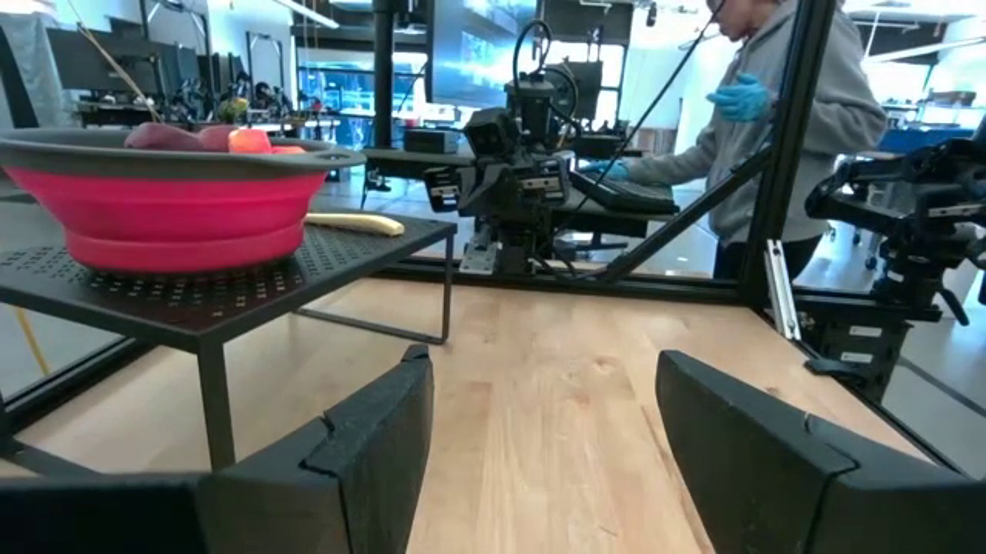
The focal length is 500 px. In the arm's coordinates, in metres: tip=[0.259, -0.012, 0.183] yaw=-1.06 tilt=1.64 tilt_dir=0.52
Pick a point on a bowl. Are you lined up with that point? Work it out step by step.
Bowl: pixel (162, 213)
Where the gripper would land if lowered straight down: below the image
Gap right in the image ≈ -0.194 m
Gap up in the image ≈ 0.167 m
Image right, in the arm's axes = (cos(yaw), sin(yaw)) = (cos(-1.06), sin(-1.06)) = (0.489, -0.872)
Image up, in the arm's axes = (-sin(yaw), cos(yaw)) = (0.872, 0.489)
Move = gap right × image right + gap up × image up = -0.194 × (0.489, -0.872) + 0.167 × (0.872, 0.489) = (0.051, 0.251) m
New position = tip + move = (0.259, -0.012) + (0.051, 0.251) = (0.310, 0.239) m
Distance to move = √(0.051² + 0.251²) = 0.256 m
Lined up (within 0.02 m)? 0.256 ≥ 0.02, so no
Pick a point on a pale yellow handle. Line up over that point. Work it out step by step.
Pale yellow handle: pixel (358, 222)
Where the gripper would land if lowered straight down: below the image
Gap right in the image ≈ -0.139 m
Gap up in the image ≈ 0.359 m
Image right, in the arm's axes = (cos(yaw), sin(yaw)) = (cos(-1.06), sin(-1.06)) = (0.489, -0.872)
Image up, in the arm's axes = (-sin(yaw), cos(yaw)) = (0.872, 0.489)
Move = gap right × image right + gap up × image up = -0.139 × (0.489, -0.872) + 0.359 × (0.872, 0.489) = (0.245, 0.297) m
New position = tip + move = (0.259, -0.012) + (0.245, 0.297) = (0.504, 0.285) m
Distance to move = √(0.245² + 0.297²) = 0.385 m
Lined up already (within 0.02 m)? 0.385 ≥ 0.02, so no
